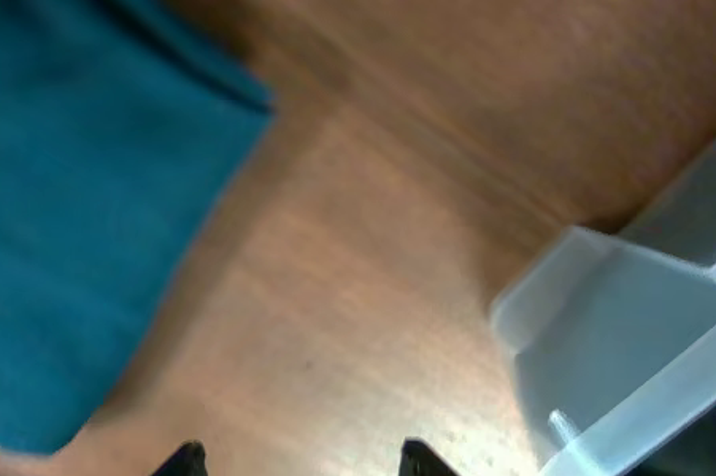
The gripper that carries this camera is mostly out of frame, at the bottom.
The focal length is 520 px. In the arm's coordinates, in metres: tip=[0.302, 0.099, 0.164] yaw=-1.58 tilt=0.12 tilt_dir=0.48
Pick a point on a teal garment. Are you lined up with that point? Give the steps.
Teal garment: at (32, 127)
Going straight down, the gripper lands at: (327, 234)
Offset right in the picture ≈ -0.114 m
Offset up in the picture ≈ 0.053 m
Picture right, in the arm's axes = (cos(yaw), sin(yaw)) = (cos(-1.58), sin(-1.58)) = (-0.009, -1.000)
Picture up, in the arm's axes = (-sin(yaw), cos(yaw)) = (1.000, -0.009)
Move = offset right × picture right + offset up × picture up = -0.114 × (-0.009, -1.000) + 0.053 × (1.000, -0.009) = (0.054, 0.114) m
Target = tip + move = (0.302, 0.099) + (0.054, 0.114) = (0.356, 0.213) m
Length of the move = √(0.054² + 0.114²) = 0.126 m
Lined up (within 0.02 m)? 0.126 ≥ 0.02, so no
